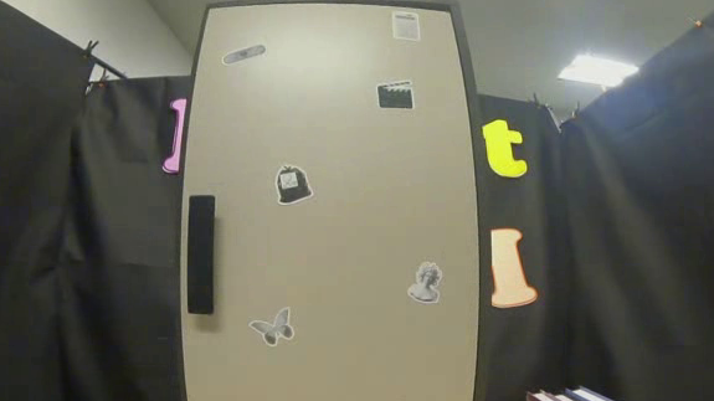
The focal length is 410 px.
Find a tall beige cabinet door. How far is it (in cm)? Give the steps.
Location: (327, 261)
Endpoints: (181, 255), (481, 255)
Span in pixels = 481 - 181 = 300 px
True span: about 34.9 cm
Depth = focal length * true span / span in pixels = 410 * 34.9 / 300 = 47.7 cm
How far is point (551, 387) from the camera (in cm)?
116.4
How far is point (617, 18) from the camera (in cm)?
179.5
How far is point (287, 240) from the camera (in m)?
0.459
